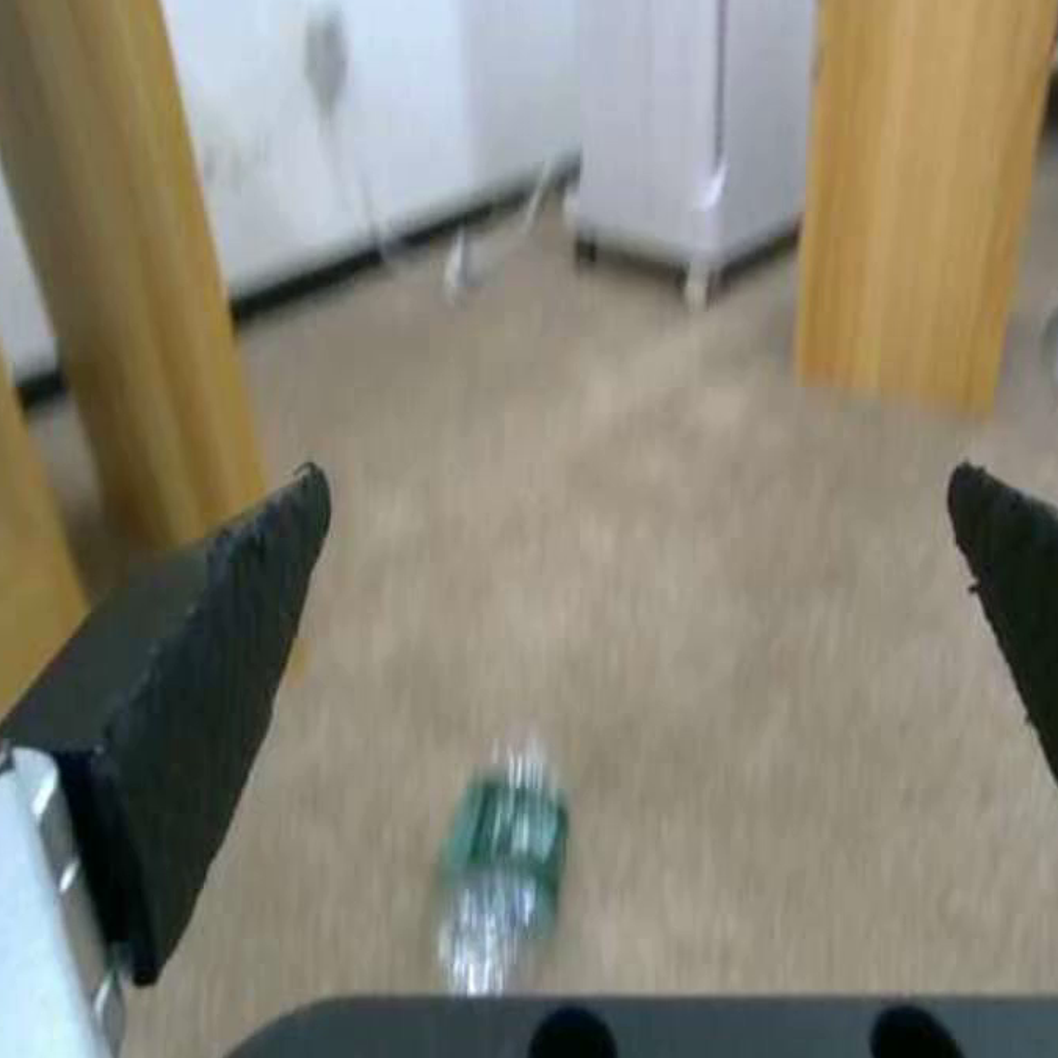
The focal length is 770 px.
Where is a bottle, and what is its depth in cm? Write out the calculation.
Position in the image: (502, 859)
Edges: (439, 862), (562, 876)
Apparent size = √((562 - 439)² + (876 - 862)²) = 124 px
True size ≈ 7.2 cm
Depth = focal length × true size / apparent size = 770 × 7.2 / 124 = 44.7 cm
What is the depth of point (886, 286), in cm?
86.5
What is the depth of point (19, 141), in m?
0.647
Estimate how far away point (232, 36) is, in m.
1.144
